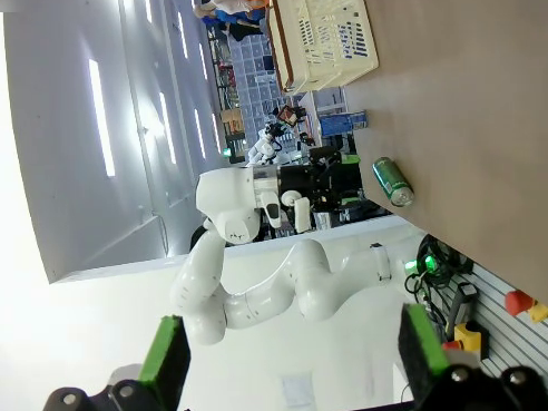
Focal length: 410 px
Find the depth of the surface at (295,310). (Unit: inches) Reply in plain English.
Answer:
The surface at (295,310) appears at a camera distance of 74.9 in.
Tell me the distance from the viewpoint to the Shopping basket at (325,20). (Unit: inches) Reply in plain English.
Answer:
From the lens, the Shopping basket at (325,20) is about 30.3 in away.
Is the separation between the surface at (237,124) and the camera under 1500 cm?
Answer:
Yep.
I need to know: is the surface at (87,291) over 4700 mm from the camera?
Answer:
Nope.
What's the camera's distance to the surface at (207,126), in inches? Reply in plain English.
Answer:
Looking through the camera, the surface at (207,126) is about 241.5 in away.
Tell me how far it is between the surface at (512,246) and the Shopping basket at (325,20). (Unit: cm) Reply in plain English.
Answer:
Going straight from the surface at (512,246) to the Shopping basket at (325,20) covers 57.5 cm.
